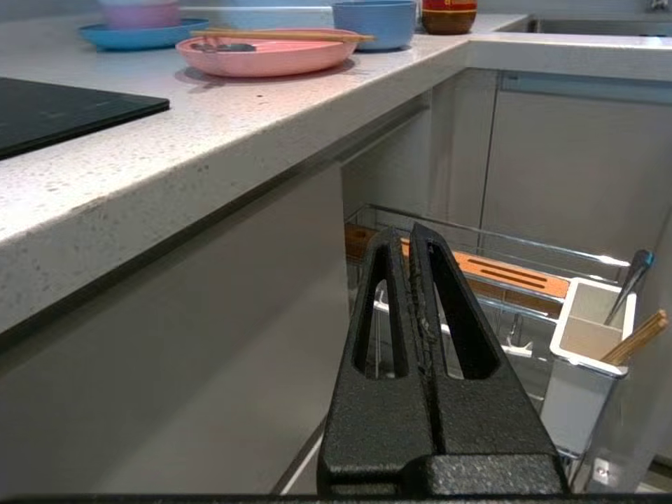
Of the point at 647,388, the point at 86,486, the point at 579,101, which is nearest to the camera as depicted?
the point at 86,486

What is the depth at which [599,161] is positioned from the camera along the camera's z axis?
659mm

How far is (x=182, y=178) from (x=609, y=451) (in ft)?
1.944

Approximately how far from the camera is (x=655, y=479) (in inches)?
35.64

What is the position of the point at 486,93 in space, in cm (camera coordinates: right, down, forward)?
(23.3, -24.7, 69.8)

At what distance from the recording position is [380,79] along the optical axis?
0.455 metres

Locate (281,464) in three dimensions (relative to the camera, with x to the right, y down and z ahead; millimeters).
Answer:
(-63, 243, 522)

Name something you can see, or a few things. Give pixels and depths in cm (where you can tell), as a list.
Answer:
- metal handle [628, 284]
- spoon [225, 47]
- chopsticks [281, 34]: 56.4 cm
- blue-grey bowl [373, 24]: 56.4 cm
- pull-out dish rack [491, 239]: 81.9 cm
- pink plate [267, 59]: 44.6 cm

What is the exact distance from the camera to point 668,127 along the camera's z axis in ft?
1.944

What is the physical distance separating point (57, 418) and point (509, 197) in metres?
0.697

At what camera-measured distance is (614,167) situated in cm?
65.4

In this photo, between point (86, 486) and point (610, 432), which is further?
point (610, 432)

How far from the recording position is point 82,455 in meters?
0.297

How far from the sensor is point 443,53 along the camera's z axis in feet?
1.851

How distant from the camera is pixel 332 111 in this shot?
401 millimetres

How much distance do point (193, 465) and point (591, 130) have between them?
0.662 m

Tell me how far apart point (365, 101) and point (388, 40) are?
0.592ft

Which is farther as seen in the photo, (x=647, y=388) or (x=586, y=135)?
(x=586, y=135)
